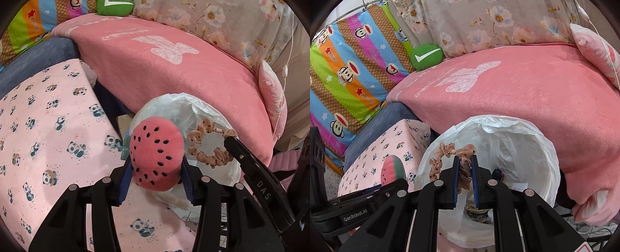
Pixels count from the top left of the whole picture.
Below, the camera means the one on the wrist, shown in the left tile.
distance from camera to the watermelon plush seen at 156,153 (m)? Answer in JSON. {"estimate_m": 0.098}
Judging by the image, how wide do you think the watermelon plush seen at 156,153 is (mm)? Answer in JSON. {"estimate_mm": 50}
